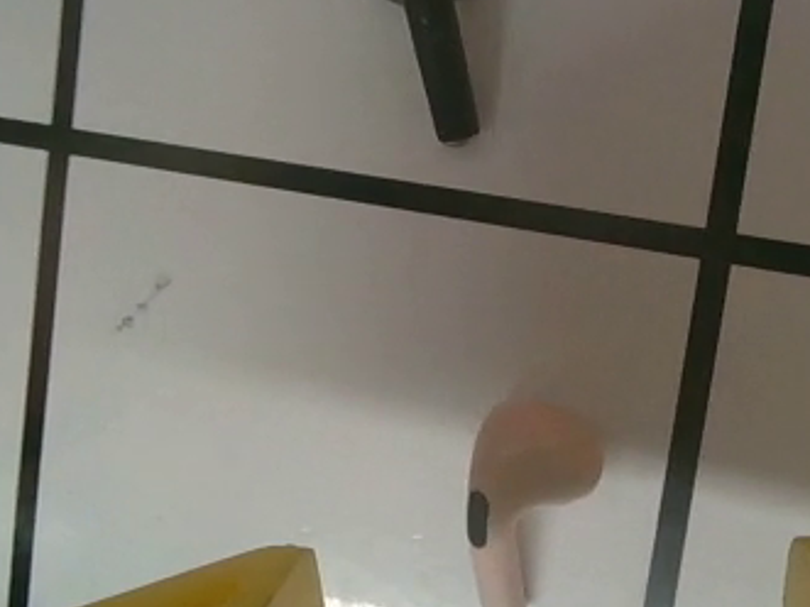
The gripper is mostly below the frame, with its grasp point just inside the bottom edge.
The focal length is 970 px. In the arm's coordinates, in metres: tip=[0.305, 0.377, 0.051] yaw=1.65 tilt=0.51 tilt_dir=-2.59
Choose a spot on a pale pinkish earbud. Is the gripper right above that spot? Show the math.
Pale pinkish earbud: at (522, 498)
Going straight down, the gripper lands at: (618, 486)
Offset right in the picture: about -0.011 m
Offset up in the picture: about 0.000 m
Picture right, in the arm's axes = (cos(yaw), sin(yaw)) = (cos(1.65), sin(1.65)) = (-0.079, 0.997)
Picture up, in the arm's axes = (-sin(yaw), cos(yaw)) = (-0.997, -0.079)
Move = offset right * picture right + offset up * picture up = -0.011 * (-0.079, 0.997) + 0.000 * (-0.997, -0.079) = (0.001, -0.011) m
Goal = tip + move = (0.305, 0.377) + (0.001, -0.011) = (0.306, 0.366) m
Distance to move = sqrt(0.001^2 + (-0.011)^2) = 0.011 m
Lined up (within 0.02 m)? 0.011 < 0.02, so yes
